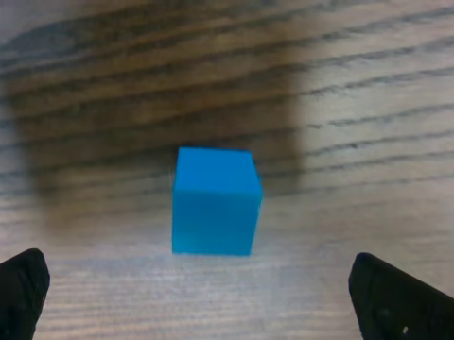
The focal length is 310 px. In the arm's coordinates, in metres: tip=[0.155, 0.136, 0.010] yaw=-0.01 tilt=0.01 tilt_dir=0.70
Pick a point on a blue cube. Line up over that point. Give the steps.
Blue cube: at (216, 212)
Spot straight below the gripper: (198, 215)
Gap right in the image ≈ 0.005 m
Gap up in the image ≈ 0.021 m
Image right, in the arm's axes = (cos(yaw), sin(yaw)) = (cos(-0.01), sin(-0.01)) = (1.000, -0.010)
Image up, in the arm's axes = (-sin(yaw), cos(yaw)) = (0.010, 1.000)
Move = gap right * image right + gap up * image up = 0.005 * (1.000, -0.010) + 0.021 * (0.010, 1.000) = (0.005, 0.021) m
New position = tip + move = (0.155, 0.136) + (0.005, 0.021) = (0.160, 0.157) m
Length of the move = sqrt(0.005^2 + 0.021^2) = 0.022 m
Already lined up (within 0.02 m)? 0.022 >= 0.02, so no
